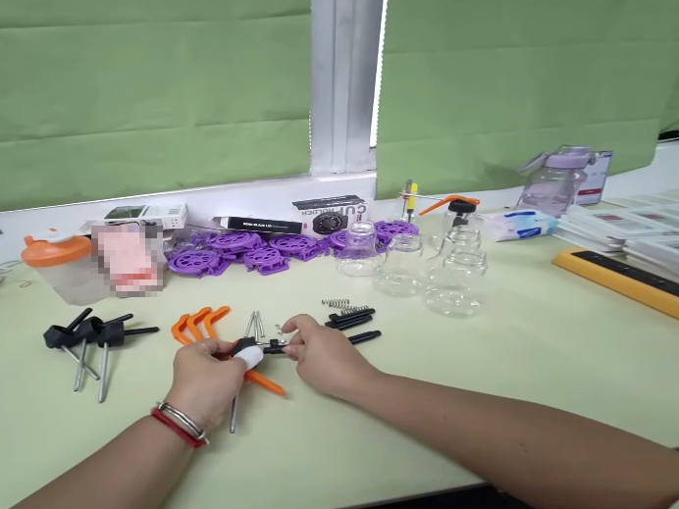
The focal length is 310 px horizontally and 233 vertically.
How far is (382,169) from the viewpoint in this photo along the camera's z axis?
0.705 m

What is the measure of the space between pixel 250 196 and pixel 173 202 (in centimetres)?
16.5

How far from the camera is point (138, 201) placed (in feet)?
1.793

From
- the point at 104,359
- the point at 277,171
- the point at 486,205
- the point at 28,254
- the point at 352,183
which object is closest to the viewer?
the point at 104,359

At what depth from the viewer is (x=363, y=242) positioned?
0.570 metres

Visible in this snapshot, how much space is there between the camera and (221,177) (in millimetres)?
619

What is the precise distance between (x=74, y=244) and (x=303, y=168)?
482mm

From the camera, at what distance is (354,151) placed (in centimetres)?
73.8

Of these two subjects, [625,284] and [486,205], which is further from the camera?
[486,205]

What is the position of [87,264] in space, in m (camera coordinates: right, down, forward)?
(-0.397, 0.021, 0.427)

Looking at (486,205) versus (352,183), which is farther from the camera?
(486,205)

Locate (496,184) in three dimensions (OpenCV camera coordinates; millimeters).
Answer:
(363, -224, 841)

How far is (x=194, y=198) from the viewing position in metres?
0.617

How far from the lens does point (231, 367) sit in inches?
11.27

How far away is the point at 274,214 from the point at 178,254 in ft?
0.768

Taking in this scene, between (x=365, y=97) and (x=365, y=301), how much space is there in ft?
1.815

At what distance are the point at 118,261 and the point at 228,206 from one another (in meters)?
0.285

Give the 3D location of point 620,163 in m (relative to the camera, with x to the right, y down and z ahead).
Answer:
(0.651, -0.291, 0.899)

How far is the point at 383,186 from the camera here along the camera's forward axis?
2.396 feet

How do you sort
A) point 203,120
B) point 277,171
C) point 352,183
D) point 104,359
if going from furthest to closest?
point 352,183, point 277,171, point 203,120, point 104,359

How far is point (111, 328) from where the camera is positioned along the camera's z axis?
0.354m

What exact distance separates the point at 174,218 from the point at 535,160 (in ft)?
2.470
